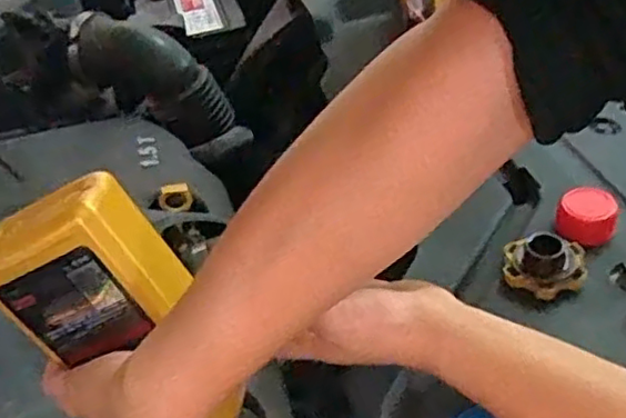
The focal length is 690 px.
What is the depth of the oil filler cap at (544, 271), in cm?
52.1
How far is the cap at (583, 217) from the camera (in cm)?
55.4
